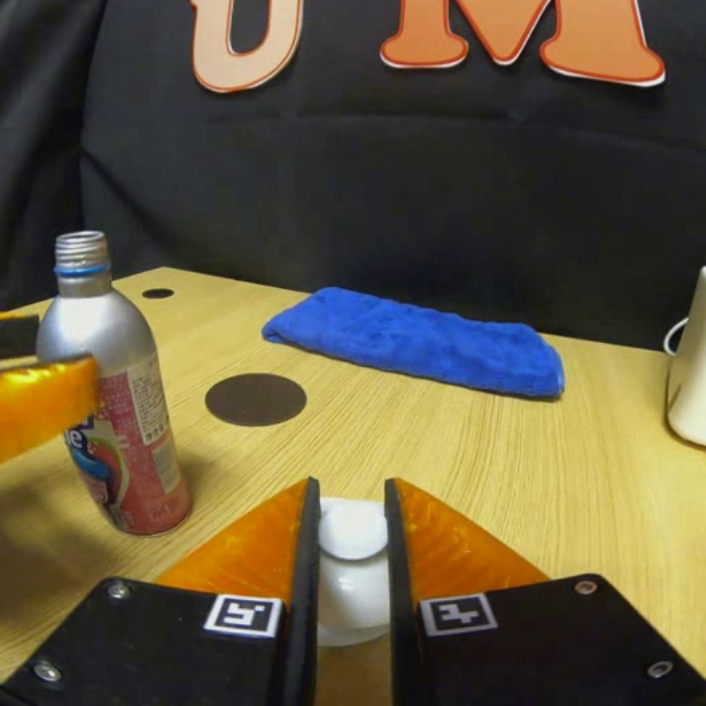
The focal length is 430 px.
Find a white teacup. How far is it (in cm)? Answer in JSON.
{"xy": [351, 603], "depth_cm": 8.7}
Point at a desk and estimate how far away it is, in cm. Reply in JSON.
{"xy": [586, 488], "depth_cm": 25.0}
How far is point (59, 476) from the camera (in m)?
0.236
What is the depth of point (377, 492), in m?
0.259
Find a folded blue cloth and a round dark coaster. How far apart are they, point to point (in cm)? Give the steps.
Folded blue cloth: pixel (417, 342), depth ≈ 47.1 cm
Round dark coaster: pixel (253, 398), depth ≈ 37.1 cm
Difference in the image plane ≈ 16.9 cm
Depth difference = 47.1 − 37.1 = 10.0 cm
Straight-line distance = √(difference in the image plane² + depth difference²) = √(16.9² + 10.0²) = 19.6 cm
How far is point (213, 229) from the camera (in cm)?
71.9
